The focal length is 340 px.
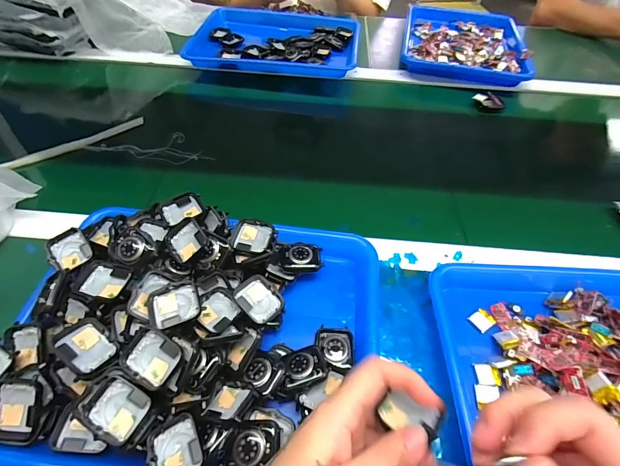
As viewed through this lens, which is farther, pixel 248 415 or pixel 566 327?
pixel 566 327

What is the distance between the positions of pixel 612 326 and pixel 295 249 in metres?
0.312

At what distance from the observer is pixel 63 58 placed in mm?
656

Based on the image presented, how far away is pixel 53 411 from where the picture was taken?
0.884 feet

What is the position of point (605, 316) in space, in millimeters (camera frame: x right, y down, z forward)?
(282, 80, 330)

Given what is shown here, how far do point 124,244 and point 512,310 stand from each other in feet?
1.313

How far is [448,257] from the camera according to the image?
406mm

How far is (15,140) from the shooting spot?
82.8cm

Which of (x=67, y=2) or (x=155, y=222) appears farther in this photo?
(x=67, y=2)

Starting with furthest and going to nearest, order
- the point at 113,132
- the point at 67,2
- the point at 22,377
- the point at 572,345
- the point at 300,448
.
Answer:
the point at 67,2, the point at 113,132, the point at 572,345, the point at 22,377, the point at 300,448

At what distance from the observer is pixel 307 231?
379 millimetres

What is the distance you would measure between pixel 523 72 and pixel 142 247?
733 mm

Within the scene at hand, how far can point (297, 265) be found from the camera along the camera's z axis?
356 mm

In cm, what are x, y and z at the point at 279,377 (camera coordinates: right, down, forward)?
(-2.6, 12.3, 28.9)

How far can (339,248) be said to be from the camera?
0.378 m

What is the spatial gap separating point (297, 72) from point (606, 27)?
2.429ft

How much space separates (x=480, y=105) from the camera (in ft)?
2.025

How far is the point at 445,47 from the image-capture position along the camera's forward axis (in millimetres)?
657

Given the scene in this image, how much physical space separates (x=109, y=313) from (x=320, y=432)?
207mm

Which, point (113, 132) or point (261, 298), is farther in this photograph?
point (113, 132)

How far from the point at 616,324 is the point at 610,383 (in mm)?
73

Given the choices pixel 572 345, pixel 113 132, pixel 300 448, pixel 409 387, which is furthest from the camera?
pixel 113 132

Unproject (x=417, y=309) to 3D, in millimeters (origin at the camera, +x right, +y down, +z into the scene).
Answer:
(114, 81, 364)
